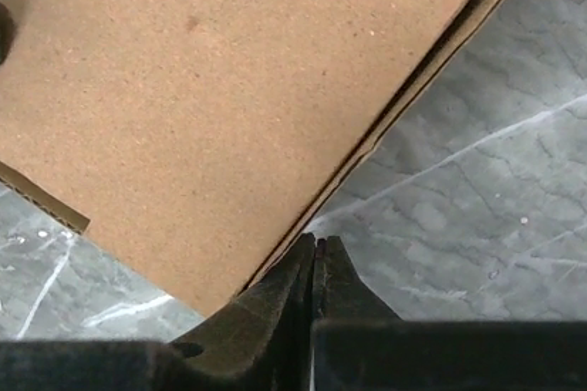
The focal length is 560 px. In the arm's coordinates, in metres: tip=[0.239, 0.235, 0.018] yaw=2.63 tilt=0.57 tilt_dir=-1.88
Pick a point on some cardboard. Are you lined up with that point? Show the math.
Cardboard: pixel (235, 12)
Spot straight below the gripper: (332, 227)
Error right in the image ≈ -0.009 m
Error up in the image ≈ 0.060 m
Image right, in the arm's axes = (cos(yaw), sin(yaw)) = (cos(2.63), sin(2.63)) = (-0.872, 0.490)
Image up, in the arm's axes = (-sin(yaw), cos(yaw)) = (-0.490, -0.872)
Move = error right · image right + error up · image up = -0.009 · (-0.872, 0.490) + 0.060 · (-0.490, -0.872) = (-0.022, -0.057) m
Goal = tip + move = (0.239, 0.235) + (-0.022, -0.057) = (0.217, 0.178) m
Distance to move = √((-0.022)² + (-0.057)²) = 0.061 m
Lined up (within 0.02 m)? 0.061 ≥ 0.02, so no
